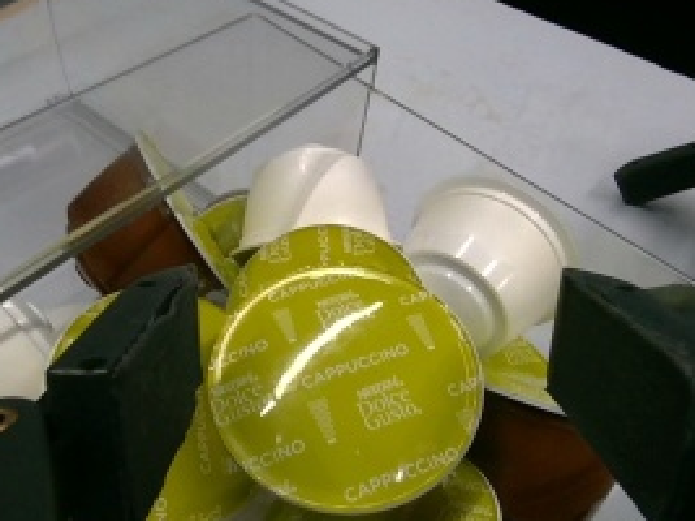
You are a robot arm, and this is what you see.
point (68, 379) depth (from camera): 66 mm
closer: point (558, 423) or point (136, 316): point (136, 316)
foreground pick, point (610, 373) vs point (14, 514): point (14, 514)
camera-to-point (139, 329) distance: 77 mm
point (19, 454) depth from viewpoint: 58 mm
